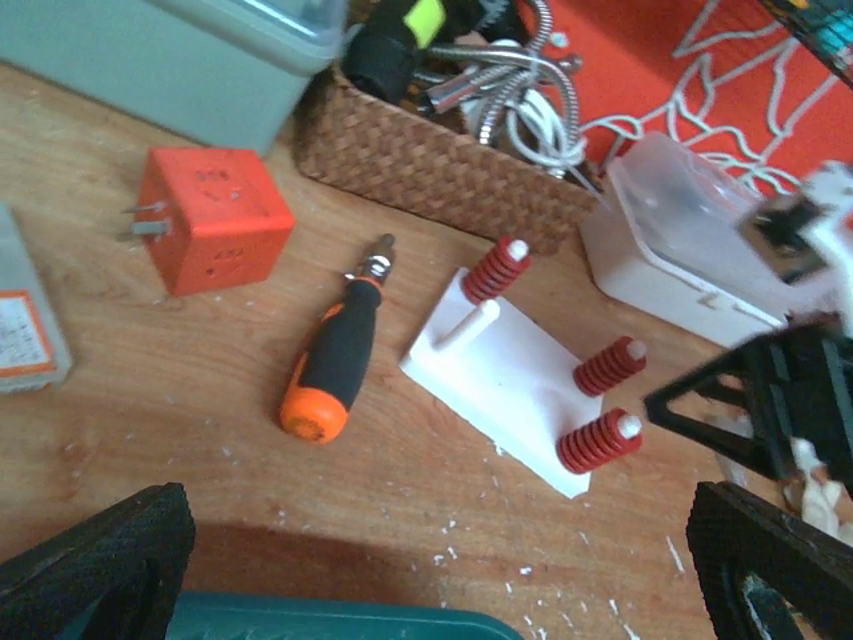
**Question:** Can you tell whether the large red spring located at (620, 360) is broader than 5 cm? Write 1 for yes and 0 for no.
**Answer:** 0

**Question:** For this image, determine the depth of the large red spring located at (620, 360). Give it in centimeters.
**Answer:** Roughly 39.3 cm

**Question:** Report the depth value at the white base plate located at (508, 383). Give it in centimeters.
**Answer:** Roughly 38.0 cm

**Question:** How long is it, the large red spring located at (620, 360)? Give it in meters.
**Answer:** Roughly 0.060 m

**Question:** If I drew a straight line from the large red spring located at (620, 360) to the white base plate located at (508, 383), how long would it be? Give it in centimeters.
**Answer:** Roughly 8.9 cm

